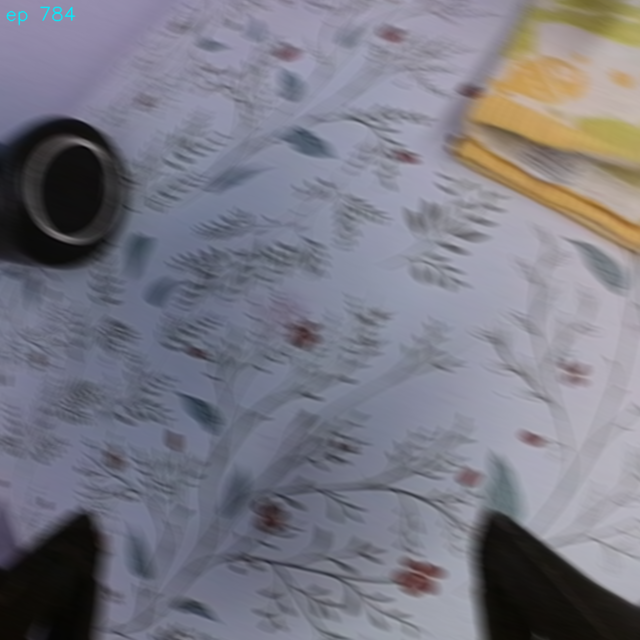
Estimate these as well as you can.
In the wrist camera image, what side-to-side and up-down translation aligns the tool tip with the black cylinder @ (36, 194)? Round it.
Left by 15 cm, then up by 5 cm.
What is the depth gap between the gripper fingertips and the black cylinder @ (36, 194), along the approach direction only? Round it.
About 18 cm.
